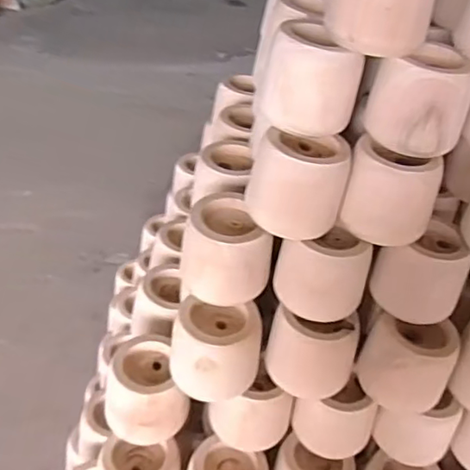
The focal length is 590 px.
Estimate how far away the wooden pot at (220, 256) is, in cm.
89.3
